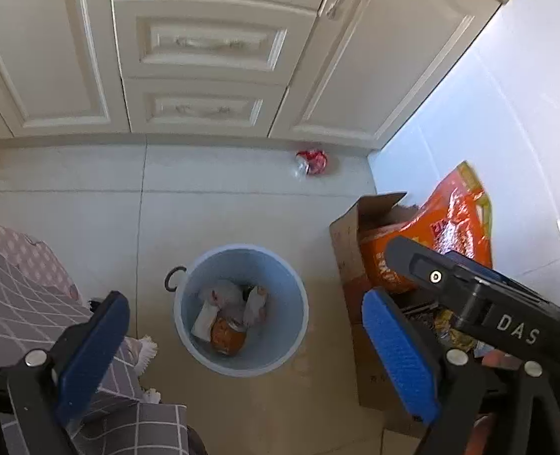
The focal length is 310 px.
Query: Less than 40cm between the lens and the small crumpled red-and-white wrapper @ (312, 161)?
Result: no
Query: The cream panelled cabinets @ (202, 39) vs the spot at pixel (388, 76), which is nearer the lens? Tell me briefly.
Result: It's the cream panelled cabinets @ (202, 39).
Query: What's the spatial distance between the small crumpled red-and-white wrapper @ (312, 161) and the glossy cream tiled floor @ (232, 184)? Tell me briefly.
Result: It comes to 27.0cm.
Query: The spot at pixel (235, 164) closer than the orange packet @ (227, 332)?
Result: no
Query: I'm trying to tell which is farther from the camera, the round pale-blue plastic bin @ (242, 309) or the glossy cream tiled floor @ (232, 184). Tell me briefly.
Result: Probably the glossy cream tiled floor.
